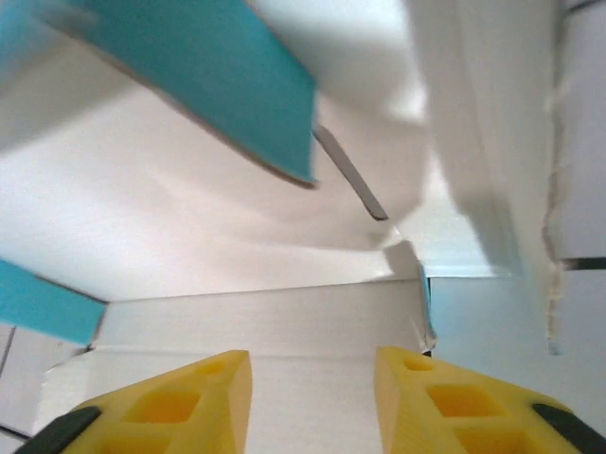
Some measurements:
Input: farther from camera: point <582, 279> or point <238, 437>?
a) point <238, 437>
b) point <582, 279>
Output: b
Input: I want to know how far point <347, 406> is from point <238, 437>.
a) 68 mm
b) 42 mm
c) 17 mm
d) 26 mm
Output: a
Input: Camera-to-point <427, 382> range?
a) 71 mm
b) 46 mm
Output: a
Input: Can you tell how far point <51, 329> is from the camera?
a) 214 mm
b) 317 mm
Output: a
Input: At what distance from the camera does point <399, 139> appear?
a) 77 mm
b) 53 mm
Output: a
